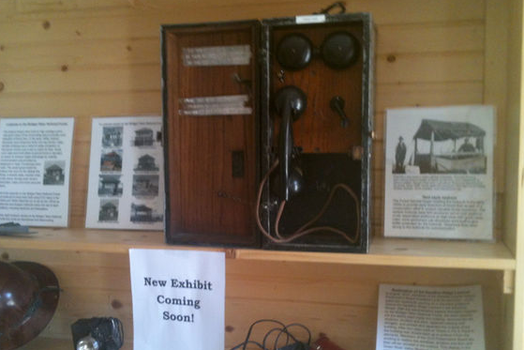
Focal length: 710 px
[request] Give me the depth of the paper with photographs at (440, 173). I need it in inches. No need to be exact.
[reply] I'd say 60 in.
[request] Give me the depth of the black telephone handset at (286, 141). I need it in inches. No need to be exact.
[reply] I'd say 55 in.
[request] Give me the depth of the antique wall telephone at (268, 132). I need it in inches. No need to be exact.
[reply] I'd say 56 in.
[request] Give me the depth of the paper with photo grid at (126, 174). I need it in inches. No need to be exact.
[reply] I'd say 68 in.
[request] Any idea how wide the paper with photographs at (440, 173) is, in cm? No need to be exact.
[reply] Looks like 23 cm.
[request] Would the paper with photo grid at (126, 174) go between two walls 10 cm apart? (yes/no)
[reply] No.
